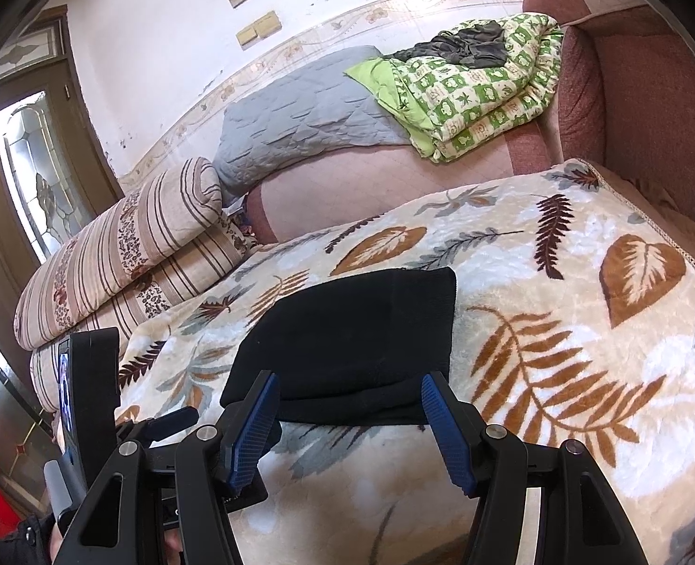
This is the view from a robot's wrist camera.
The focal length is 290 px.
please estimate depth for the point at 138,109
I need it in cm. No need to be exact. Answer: around 94 centimetres
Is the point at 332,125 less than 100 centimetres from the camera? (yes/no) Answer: yes
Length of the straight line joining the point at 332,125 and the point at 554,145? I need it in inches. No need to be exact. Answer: around 20 inches
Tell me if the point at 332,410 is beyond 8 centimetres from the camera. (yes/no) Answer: yes
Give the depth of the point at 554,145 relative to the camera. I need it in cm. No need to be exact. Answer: around 46 centimetres
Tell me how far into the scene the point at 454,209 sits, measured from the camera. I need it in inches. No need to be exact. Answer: around 19 inches
